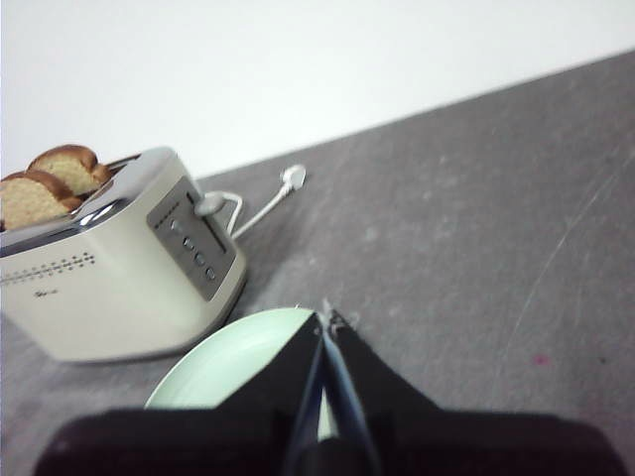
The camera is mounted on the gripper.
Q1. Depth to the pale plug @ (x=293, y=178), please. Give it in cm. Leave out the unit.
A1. 69.2

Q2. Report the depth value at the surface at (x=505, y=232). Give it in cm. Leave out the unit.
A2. 42.6

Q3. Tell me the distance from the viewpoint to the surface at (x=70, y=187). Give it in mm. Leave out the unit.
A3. 449

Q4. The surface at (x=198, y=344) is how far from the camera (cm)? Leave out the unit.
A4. 46.5

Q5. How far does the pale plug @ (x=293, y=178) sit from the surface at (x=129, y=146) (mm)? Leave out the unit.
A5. 412

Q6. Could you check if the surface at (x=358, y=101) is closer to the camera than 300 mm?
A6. No

